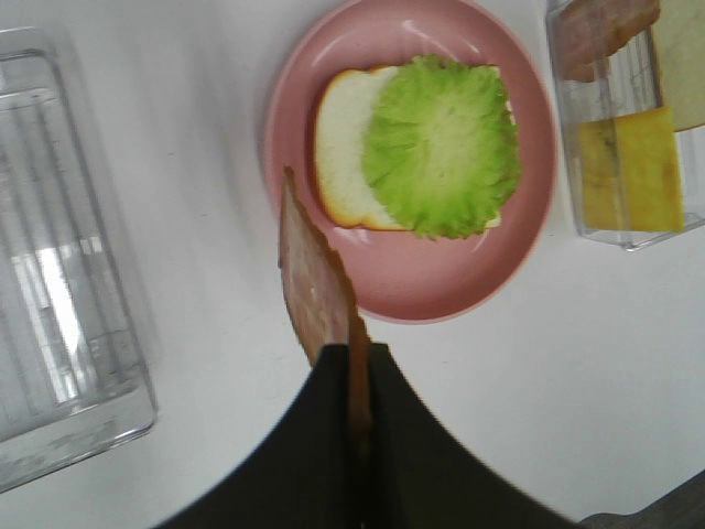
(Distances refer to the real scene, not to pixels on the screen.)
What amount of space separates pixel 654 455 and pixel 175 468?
0.407 meters

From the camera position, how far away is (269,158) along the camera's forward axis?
310mm

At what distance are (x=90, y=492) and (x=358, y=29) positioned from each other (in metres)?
0.311

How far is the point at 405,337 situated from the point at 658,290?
0.245 m

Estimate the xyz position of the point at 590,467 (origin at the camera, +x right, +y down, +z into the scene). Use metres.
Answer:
(0.199, 0.188, 0.453)

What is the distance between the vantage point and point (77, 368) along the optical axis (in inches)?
11.80

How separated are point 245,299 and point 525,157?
219 mm

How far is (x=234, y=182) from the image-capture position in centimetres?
32.6

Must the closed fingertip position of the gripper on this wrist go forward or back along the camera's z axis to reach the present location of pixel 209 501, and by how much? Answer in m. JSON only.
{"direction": "back", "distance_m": 0.056}

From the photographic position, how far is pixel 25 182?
0.286m

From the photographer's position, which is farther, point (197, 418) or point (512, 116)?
point (512, 116)

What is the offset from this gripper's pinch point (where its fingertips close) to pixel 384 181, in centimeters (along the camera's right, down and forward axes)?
(2.1, -6.7, 21.0)

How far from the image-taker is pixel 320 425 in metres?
0.084

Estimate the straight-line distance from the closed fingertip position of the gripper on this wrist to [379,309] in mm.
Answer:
222

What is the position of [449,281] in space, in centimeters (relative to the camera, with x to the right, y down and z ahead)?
(6.8, 2.9, 37.3)

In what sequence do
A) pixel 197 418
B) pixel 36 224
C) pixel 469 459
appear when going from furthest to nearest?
1. pixel 197 418
2. pixel 36 224
3. pixel 469 459

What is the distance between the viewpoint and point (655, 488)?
0.486m

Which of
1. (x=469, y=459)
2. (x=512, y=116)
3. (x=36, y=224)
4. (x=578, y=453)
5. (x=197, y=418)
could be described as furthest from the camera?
(x=578, y=453)

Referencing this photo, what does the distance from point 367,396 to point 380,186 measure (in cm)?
24.4

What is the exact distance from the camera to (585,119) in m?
0.392

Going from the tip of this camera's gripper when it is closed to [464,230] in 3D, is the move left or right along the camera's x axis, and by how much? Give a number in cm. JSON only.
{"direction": "right", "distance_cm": 7.4}

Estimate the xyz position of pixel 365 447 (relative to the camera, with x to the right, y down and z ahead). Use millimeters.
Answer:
(2, 34, 91)

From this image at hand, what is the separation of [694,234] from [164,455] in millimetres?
462

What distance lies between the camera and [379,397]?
3.63 inches

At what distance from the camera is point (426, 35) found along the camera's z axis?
0.359 metres

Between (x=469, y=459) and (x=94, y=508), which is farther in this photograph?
(x=94, y=508)

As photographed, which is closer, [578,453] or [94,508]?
[94,508]
